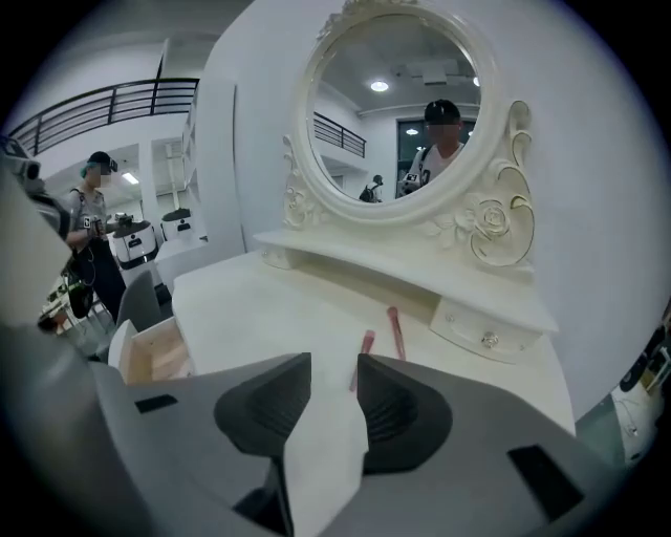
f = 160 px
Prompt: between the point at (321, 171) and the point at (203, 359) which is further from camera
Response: Of the point at (321, 171) and the point at (203, 359), the one sitting further away is the point at (321, 171).

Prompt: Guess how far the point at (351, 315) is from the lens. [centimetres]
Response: Relative to the camera, the point at (351, 315) sits at a depth of 28.1 cm.

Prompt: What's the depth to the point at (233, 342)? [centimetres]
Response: The point at (233, 342) sits 21.7 cm from the camera.

